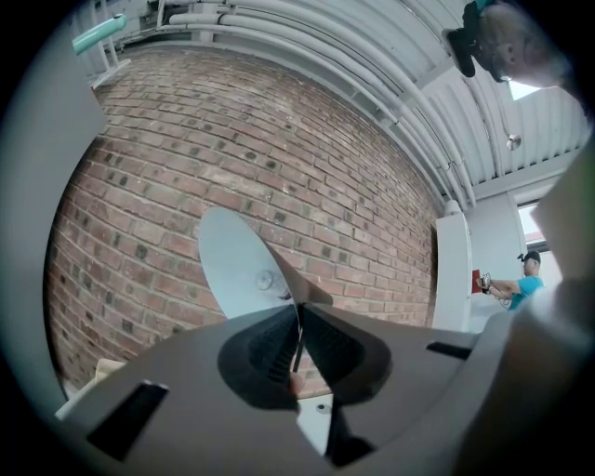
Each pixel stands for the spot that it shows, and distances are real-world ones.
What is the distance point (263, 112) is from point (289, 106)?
0.551 feet

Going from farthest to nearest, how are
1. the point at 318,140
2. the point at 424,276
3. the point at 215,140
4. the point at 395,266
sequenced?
the point at 424,276 > the point at 395,266 > the point at 318,140 > the point at 215,140

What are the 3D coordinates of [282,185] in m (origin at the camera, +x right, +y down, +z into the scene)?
(-0.051, -0.175, 0.460)

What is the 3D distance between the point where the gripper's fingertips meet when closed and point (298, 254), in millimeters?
336

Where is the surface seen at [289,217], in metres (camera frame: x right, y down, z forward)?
(-0.025, -0.065, 0.454)

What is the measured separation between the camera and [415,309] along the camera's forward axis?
0.719 meters

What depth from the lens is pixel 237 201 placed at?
1.289 feet

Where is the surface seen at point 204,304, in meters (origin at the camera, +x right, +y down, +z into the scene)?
(-0.247, 0.181, 0.313)

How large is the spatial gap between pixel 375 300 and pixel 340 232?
362 mm

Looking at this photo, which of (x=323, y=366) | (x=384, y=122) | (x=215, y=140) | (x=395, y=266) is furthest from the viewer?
(x=384, y=122)

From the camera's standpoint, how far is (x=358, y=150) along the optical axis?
0.690m

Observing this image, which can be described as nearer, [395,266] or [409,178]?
[395,266]

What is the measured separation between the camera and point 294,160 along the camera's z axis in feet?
1.627

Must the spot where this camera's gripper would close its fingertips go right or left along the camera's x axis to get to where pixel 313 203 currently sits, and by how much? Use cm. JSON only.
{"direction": "right", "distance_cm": 5.3}

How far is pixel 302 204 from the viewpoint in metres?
0.481

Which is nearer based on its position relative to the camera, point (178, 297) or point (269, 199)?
point (178, 297)

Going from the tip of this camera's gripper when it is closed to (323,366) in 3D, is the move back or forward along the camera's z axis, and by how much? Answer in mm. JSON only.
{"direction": "back", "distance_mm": 31}

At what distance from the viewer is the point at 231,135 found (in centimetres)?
40.8

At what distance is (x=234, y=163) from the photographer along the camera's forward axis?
403mm

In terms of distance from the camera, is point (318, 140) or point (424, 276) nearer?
point (318, 140)

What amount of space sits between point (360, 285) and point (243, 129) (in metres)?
0.767

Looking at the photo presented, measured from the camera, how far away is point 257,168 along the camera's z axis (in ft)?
1.421

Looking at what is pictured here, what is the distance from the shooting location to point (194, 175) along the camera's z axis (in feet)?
1.141

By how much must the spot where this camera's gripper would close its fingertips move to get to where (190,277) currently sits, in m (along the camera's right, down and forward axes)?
(-0.290, 0.054, 0.200)

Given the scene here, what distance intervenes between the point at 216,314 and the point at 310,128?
815 millimetres

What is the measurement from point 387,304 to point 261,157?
0.857 metres

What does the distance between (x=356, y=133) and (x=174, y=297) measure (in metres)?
1.155
